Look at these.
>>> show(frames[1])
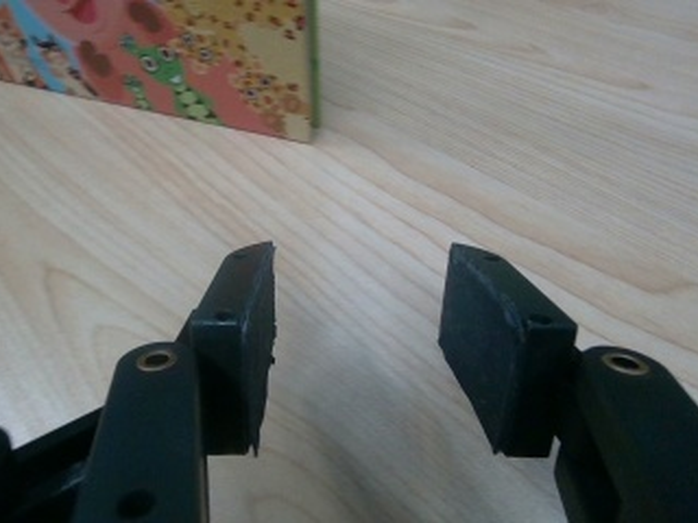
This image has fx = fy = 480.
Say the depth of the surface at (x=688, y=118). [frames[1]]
20.1 cm

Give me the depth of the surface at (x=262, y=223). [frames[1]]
16.1 cm

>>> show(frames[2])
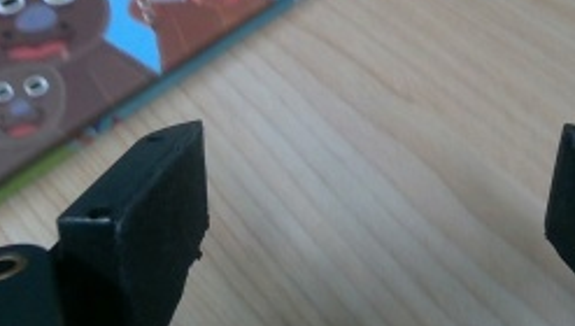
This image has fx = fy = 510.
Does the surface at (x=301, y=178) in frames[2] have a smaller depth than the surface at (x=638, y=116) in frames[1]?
yep

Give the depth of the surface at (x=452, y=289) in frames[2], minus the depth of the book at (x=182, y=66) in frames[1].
-4.1 cm

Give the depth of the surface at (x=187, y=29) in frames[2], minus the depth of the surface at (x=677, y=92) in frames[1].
-3.9 cm

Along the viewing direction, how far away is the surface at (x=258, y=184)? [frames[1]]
17.3 cm

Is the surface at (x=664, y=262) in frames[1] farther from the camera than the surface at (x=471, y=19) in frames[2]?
nope

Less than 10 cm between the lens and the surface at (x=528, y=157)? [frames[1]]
nope

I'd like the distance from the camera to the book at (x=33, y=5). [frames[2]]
17.6 cm

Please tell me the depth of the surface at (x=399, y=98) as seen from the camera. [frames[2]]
17.0 cm

